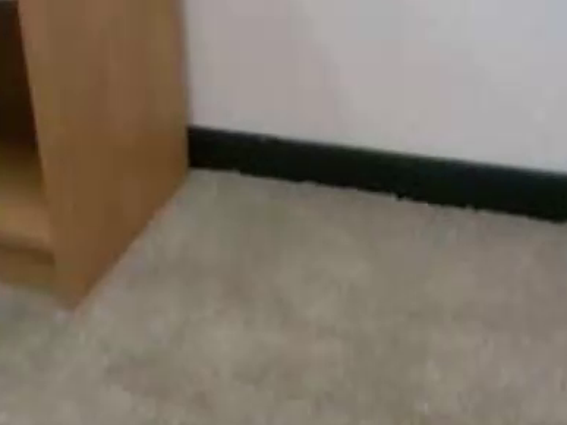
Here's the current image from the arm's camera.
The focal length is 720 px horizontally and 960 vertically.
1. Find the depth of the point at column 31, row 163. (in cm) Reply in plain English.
The distance between the lens and the point at column 31, row 163 is 96.0 cm.
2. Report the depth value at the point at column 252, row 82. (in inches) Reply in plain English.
The depth of the point at column 252, row 82 is 40.2 in.
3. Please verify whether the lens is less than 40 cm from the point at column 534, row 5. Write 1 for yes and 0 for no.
0
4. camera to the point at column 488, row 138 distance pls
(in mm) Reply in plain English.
The estimated depth of the point at column 488, row 138 from the camera is 932 mm.
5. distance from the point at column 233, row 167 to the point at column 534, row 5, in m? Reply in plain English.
The 3D distance between the point at column 233, row 167 and the point at column 534, row 5 comes to 0.437 m.
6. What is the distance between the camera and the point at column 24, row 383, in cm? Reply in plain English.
The camera is separated from the point at column 24, row 383 by 72.1 cm.
